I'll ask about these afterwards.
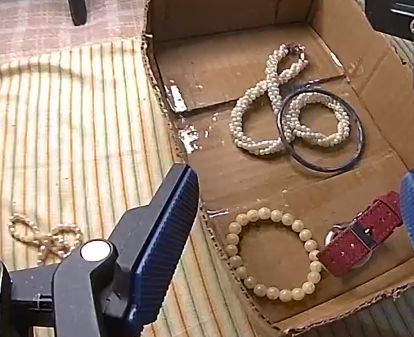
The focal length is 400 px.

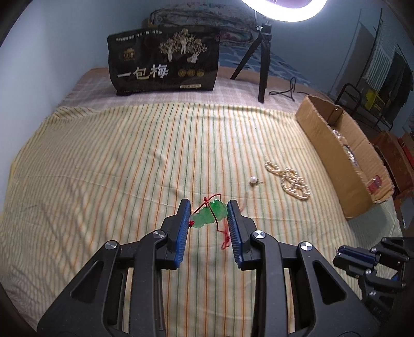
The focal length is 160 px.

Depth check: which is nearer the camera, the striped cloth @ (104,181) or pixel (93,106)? The striped cloth @ (104,181) is closest.
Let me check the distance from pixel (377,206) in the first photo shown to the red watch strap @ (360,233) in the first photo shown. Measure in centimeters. roughly 1.8 centimeters
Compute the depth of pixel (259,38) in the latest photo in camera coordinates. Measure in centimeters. That's 27.8 centimeters.
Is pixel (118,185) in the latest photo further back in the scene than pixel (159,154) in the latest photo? No
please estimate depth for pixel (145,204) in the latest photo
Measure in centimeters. Maybe 16.5 centimeters.
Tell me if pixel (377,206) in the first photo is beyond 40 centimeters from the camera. No
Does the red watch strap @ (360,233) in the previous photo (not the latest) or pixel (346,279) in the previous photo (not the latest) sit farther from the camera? Pixel (346,279) in the previous photo (not the latest) is farther.
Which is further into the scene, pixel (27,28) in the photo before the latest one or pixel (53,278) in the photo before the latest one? The more distant is pixel (27,28) in the photo before the latest one.
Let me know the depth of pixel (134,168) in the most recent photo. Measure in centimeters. Looks like 19.1 centimeters.
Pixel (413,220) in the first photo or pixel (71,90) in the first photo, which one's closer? That would be pixel (413,220) in the first photo.
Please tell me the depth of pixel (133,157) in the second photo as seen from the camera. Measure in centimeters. Pixel (133,157) in the second photo sits about 20.0 centimeters away.
